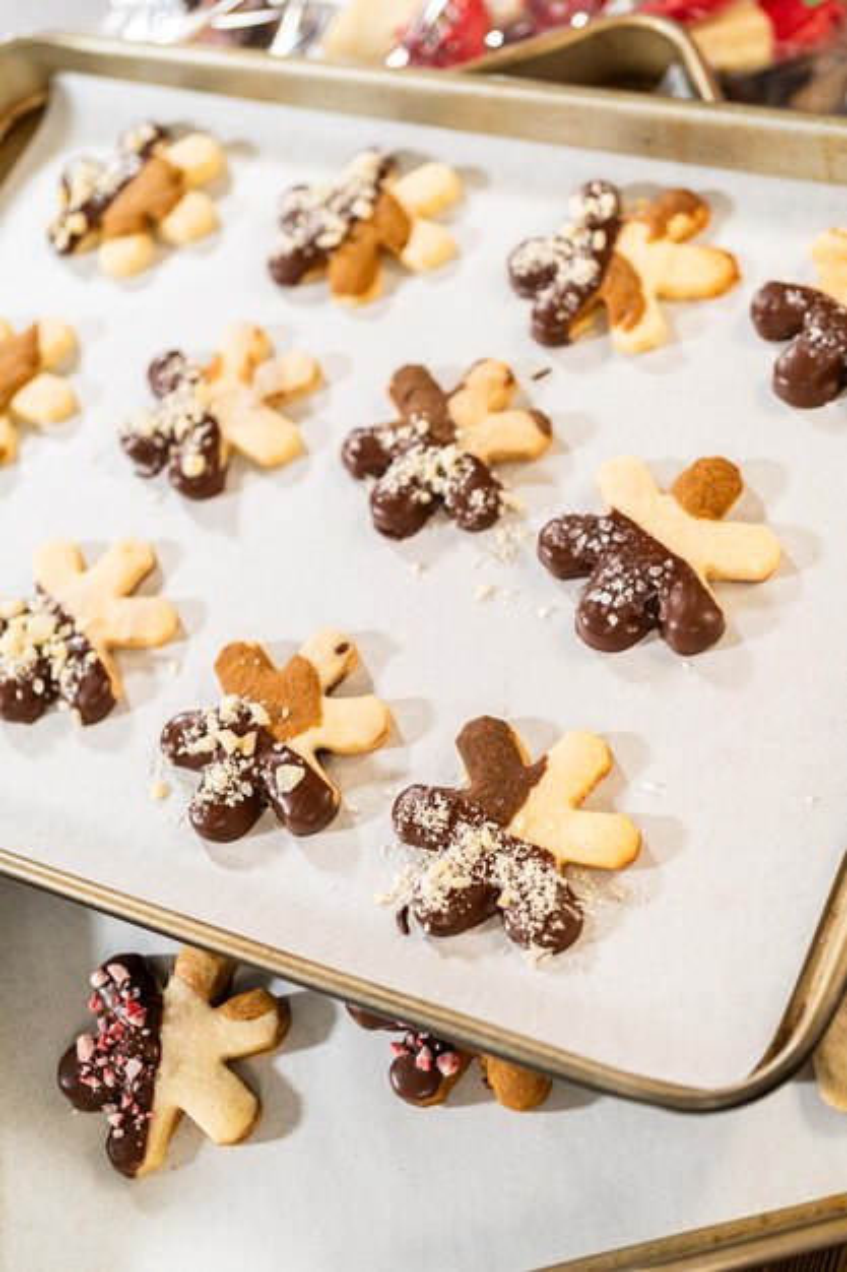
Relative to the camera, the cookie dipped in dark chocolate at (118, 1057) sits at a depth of 71.4 centimeters.
